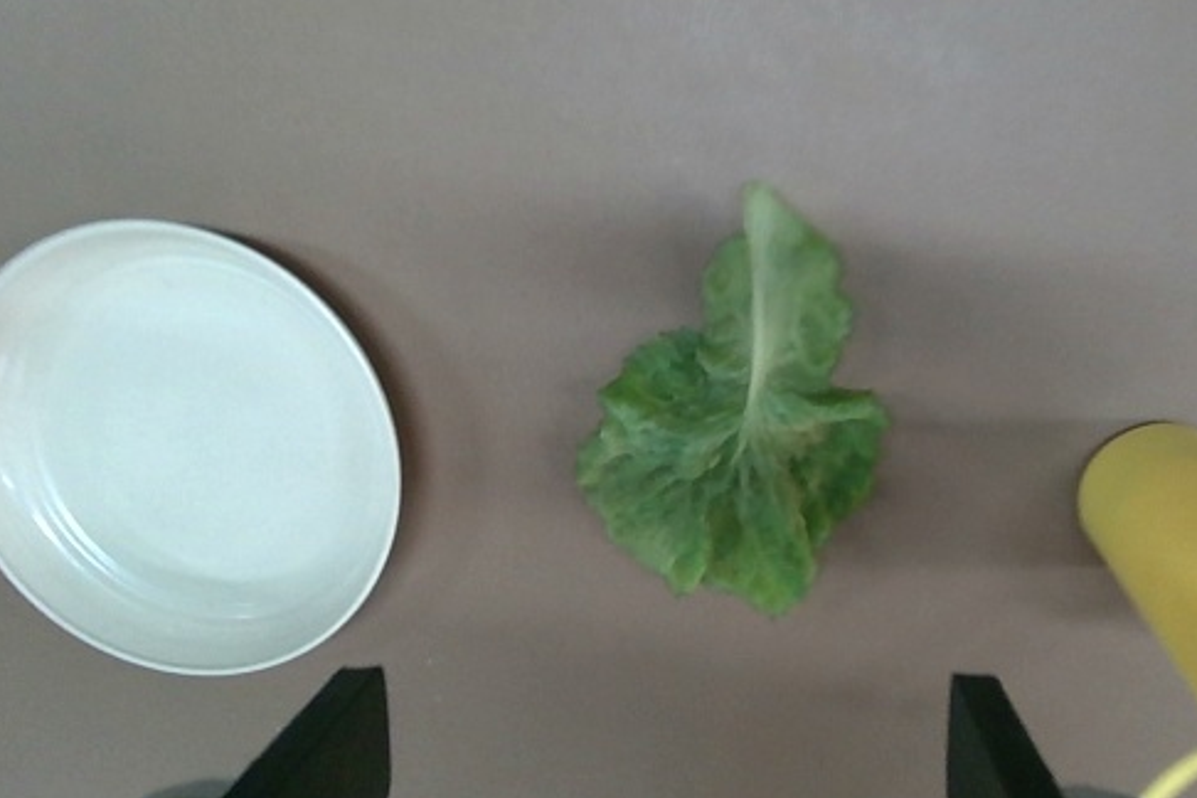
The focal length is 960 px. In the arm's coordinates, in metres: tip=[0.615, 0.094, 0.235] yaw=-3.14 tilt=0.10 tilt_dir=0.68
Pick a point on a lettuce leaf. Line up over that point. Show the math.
Lettuce leaf: pixel (725, 459)
Going straight down, the gripper lands at: (750, 405)
Error right in the picture ≈ -0.010 m
Error up in the picture ≈ -0.024 m
Picture right, in the arm's axes = (cos(yaw), sin(yaw)) = (cos(-3.14), sin(-3.14)) = (-1.000, -0.002)
Picture up, in the arm's axes = (-sin(yaw), cos(yaw)) = (0.002, -1.000)
Move = error right · picture right + error up · picture up = -0.010 · (-1.000, -0.002) + (-0.024) · (0.002, -1.000) = (0.010, 0.024) m
New position = tip + move = (0.615, 0.094) + (0.010, 0.024) = (0.625, 0.118) m
Distance to move = √(0.010² + 0.024²) = 0.026 m
Lined up before the move (within 0.02 m)? 0.026 ≥ 0.02, so no
